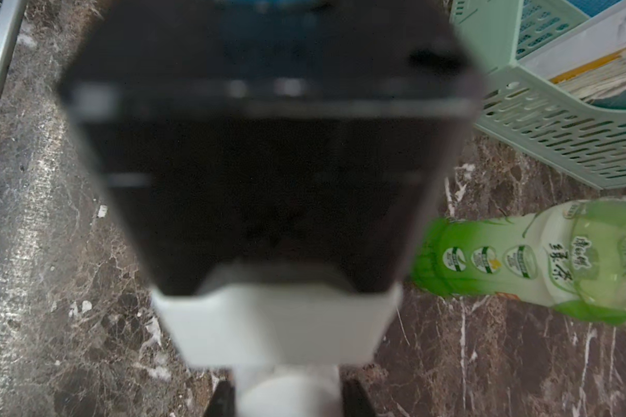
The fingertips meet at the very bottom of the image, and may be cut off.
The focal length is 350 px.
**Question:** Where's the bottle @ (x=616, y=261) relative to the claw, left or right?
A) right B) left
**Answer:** A) right

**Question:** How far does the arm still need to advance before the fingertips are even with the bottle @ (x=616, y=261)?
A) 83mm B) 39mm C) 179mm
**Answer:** A) 83mm

